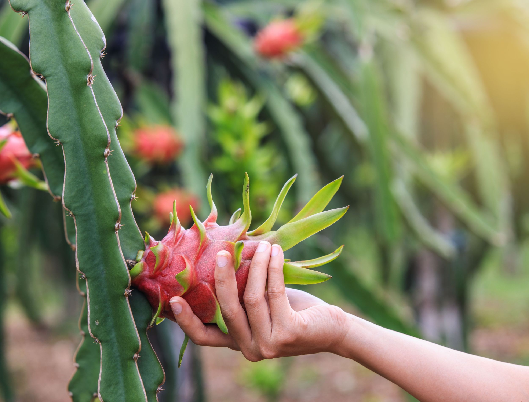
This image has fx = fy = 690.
1. What's the depth to the blurred dragon fruit in background at pixel [157, 144]? [centimeters]
129.0 centimetres
2. Tell me how long the dragon fruit at pixel [209, 239] is, end to end. [centimeters]
22.1 centimetres
3. Find the true width of the blurred dragon fruit in background at pixel [157, 144]. [centimeters]
9.4 centimetres
4. At what distance from the camera does the dragon fruit at pixel [209, 239] appear? [centimeters]
67.3 centimetres
5. Q: distance between the dragon fruit at pixel [209, 239] and the blurred dragon fruit in background at pixel [157, 144]? [centimeters]
65.0 centimetres
